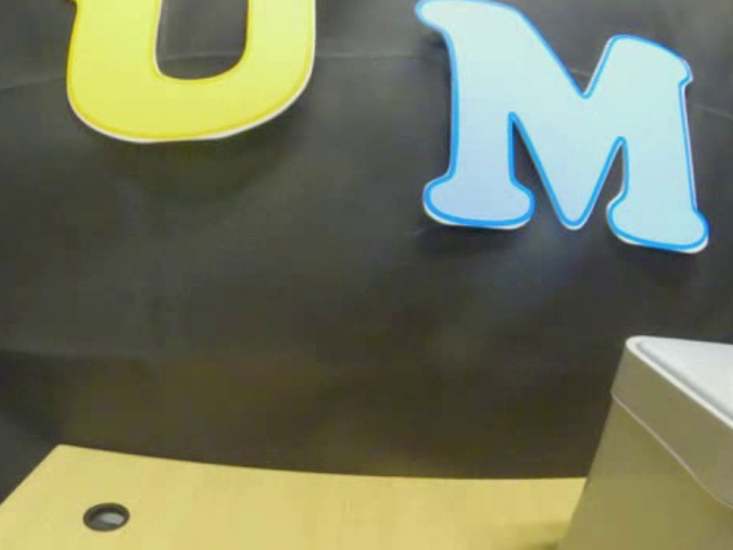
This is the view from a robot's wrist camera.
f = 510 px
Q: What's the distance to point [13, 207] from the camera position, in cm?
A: 51.5 centimetres or so.
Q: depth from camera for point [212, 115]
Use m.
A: Somewhere near 0.521 metres.
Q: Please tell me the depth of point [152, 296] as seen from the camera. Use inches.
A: 21.4 inches, roughly.
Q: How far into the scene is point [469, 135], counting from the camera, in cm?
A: I'd say 55.3 centimetres.
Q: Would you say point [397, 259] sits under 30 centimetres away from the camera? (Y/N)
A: N
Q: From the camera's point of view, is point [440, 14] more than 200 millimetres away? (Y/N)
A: Y
